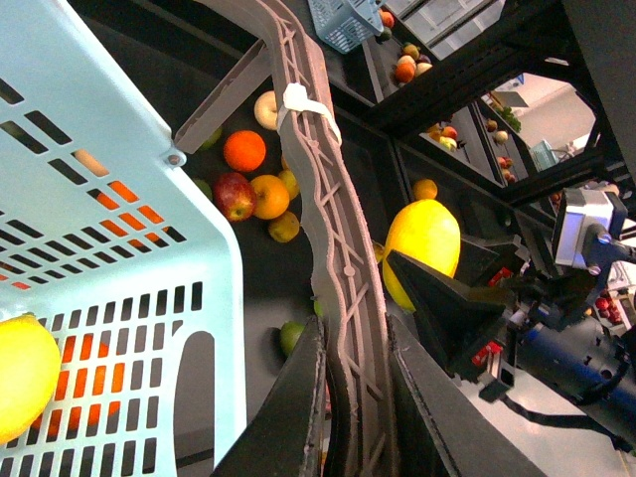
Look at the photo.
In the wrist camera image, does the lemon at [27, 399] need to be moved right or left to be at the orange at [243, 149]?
right
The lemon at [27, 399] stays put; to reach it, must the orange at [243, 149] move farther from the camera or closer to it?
closer
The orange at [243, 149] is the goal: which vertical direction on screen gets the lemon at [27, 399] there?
up
